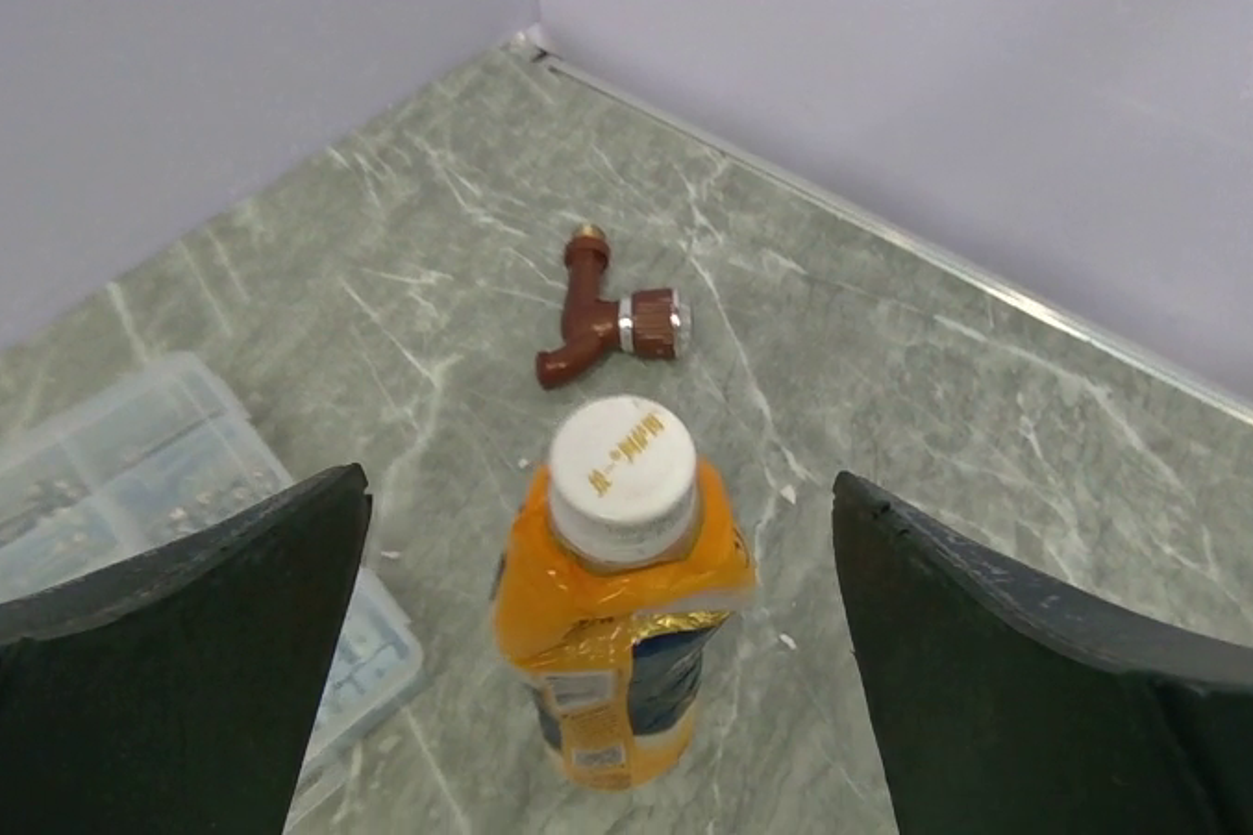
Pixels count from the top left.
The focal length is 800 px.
position of the orange bottle wrt camera, x right, y down, z forward, units millimeters? (-1, 39, 171)
